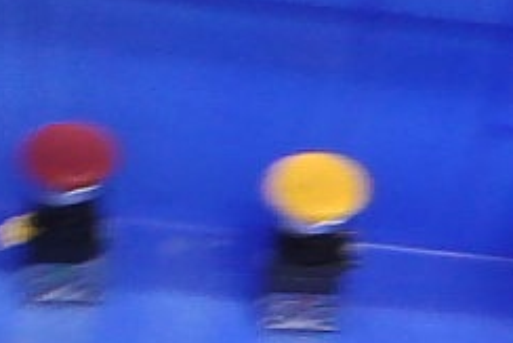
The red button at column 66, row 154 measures 0.036m across.
